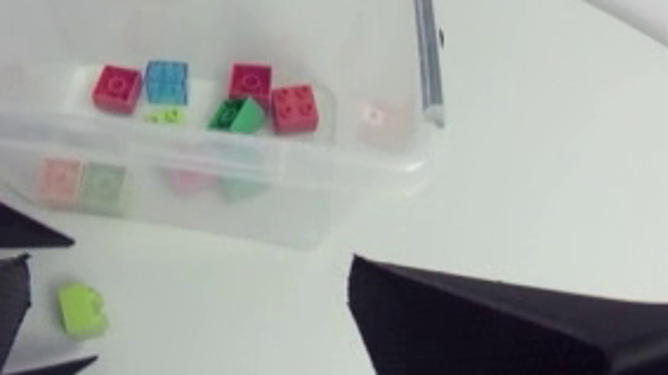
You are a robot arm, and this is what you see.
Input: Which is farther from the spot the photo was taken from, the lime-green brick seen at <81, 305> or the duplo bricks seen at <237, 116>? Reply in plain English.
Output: The duplo bricks, by depth.
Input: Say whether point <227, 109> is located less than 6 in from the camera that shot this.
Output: no
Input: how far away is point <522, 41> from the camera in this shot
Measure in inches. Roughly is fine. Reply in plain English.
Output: Looks like 20 in.
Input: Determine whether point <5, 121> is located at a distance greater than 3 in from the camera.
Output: yes
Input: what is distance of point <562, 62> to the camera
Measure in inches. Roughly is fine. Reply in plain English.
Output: Approximately 20 in.
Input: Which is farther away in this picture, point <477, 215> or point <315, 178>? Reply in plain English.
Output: Point <477, 215>, by depth.
